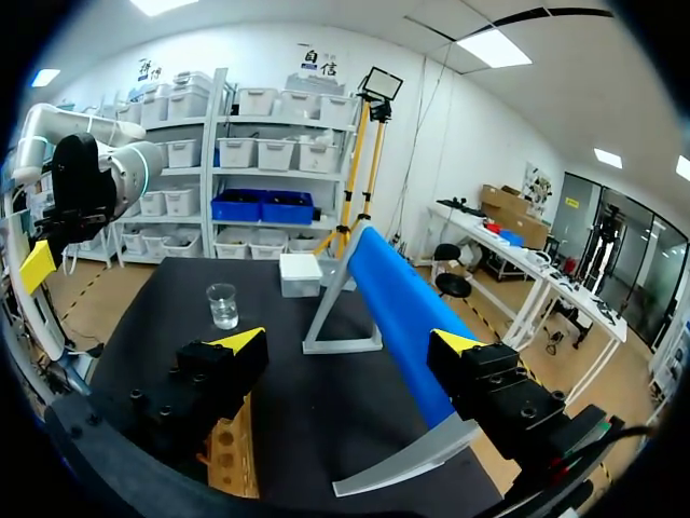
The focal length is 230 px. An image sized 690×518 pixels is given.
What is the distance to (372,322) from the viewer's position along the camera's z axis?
53.4 cm

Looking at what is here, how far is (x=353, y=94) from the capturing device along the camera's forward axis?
6.268ft

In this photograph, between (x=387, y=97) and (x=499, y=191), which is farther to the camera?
(x=499, y=191)

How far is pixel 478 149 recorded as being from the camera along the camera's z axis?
8.446ft

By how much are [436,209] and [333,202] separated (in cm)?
108.7

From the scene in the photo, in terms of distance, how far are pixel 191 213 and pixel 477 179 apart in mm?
3463

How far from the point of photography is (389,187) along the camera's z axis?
2.48 meters

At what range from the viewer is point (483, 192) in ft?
8.89

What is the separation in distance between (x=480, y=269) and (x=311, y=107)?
117.70 inches

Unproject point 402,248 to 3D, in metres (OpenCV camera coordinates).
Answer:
(0.672, -0.037, 2.839)

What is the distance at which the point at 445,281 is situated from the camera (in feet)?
5.55

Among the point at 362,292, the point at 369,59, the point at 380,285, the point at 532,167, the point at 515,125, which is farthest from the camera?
the point at 532,167

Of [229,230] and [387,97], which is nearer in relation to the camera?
[387,97]

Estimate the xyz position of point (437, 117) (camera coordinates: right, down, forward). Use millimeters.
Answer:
(1057, -1625, 2260)

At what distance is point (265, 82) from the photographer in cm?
166.9

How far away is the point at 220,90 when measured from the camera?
1.21m

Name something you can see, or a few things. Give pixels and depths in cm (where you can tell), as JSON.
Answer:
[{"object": "glass beaker", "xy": [223, 305]}, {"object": "blue bar", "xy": [390, 308], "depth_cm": 21.4}, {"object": "white box", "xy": [300, 275], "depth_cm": 56.0}]

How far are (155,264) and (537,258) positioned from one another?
130.51 inches
